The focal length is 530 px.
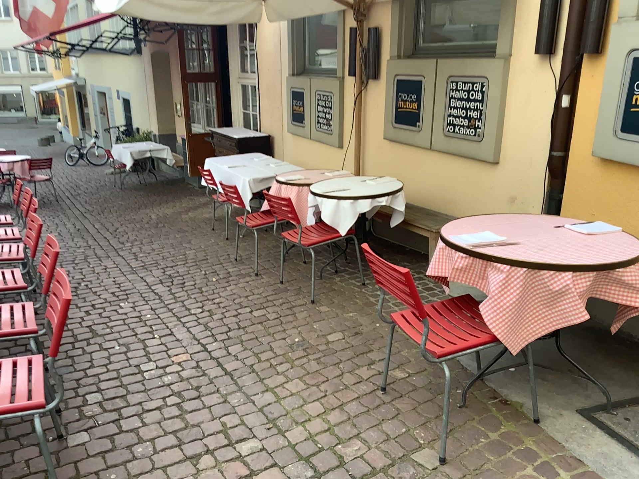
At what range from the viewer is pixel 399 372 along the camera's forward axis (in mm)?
2670

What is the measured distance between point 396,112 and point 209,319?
253 cm

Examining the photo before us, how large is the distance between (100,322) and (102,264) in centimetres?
143

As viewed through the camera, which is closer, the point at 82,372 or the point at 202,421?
the point at 202,421

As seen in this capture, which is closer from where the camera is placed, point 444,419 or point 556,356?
point 444,419

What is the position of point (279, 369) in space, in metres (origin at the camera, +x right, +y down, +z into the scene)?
(-0.18, 0.69, 2.82)

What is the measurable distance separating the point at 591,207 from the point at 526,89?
89 cm

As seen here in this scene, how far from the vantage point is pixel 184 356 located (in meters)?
3.01

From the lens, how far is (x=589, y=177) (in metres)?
3.09

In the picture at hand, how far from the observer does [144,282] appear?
14.3 feet

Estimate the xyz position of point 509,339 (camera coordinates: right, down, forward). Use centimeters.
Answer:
(74, 38, 202)

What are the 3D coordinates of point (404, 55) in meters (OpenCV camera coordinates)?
(0.78, -1.59, 4.57)

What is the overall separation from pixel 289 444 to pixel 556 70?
8.47ft

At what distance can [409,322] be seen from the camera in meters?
2.21

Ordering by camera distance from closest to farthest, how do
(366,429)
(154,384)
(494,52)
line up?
(366,429) < (154,384) < (494,52)

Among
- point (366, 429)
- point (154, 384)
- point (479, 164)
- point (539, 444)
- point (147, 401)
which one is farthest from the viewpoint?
point (479, 164)

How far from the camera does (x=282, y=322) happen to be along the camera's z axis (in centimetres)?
343

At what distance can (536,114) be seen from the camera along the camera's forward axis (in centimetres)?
341

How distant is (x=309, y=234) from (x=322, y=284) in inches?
16.7

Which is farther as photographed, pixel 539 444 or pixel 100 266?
pixel 100 266

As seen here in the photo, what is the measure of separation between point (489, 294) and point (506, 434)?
59 cm

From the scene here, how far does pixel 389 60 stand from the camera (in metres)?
4.86

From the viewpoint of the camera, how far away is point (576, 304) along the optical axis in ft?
6.39
